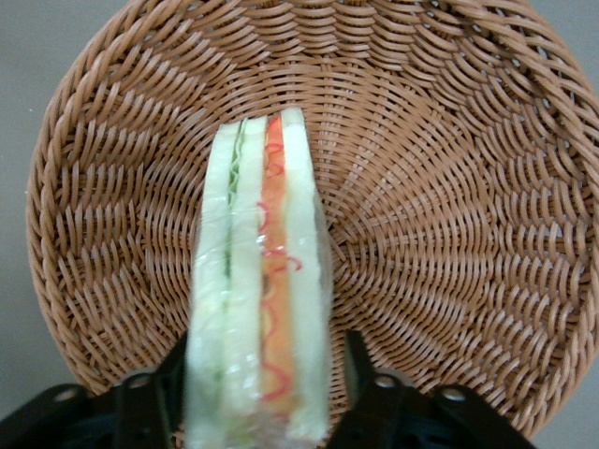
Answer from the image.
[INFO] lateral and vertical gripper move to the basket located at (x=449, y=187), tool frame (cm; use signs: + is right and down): +9.5, -6.8
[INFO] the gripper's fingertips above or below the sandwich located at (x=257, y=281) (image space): below
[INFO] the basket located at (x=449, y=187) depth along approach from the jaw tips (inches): 1.9
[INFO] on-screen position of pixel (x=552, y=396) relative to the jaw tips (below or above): below
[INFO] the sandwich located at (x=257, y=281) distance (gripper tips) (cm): 4.0
